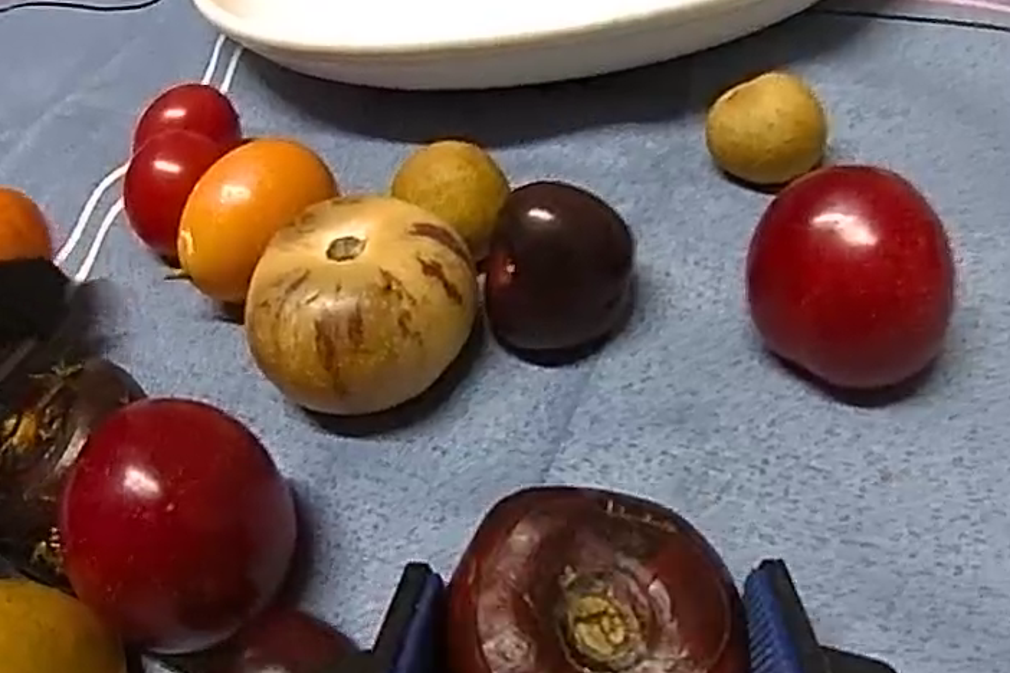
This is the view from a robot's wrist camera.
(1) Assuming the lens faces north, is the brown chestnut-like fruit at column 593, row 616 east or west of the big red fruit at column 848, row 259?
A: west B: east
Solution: A
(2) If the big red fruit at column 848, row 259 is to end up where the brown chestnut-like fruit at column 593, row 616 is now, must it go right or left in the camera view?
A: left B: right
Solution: A
